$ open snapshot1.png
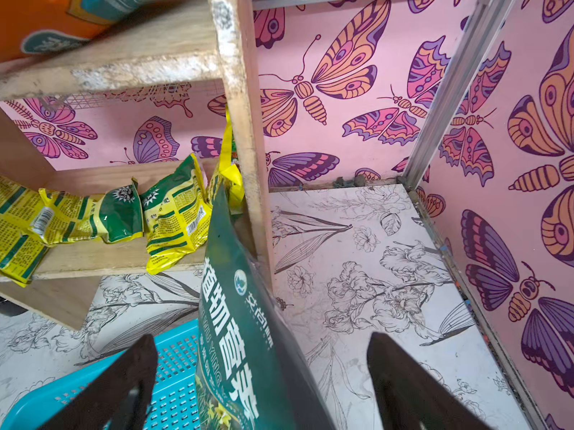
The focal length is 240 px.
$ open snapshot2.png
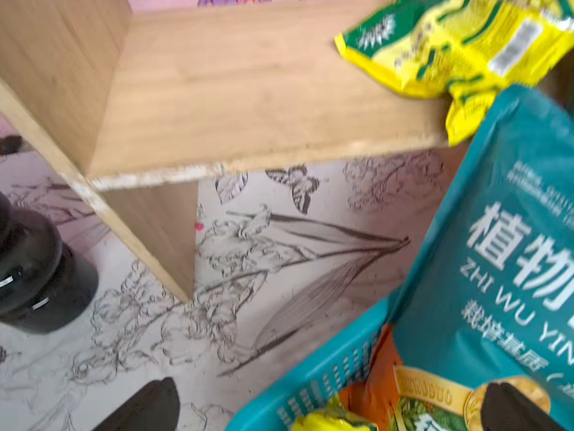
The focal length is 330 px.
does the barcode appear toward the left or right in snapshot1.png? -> Left
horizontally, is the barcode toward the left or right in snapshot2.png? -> Right
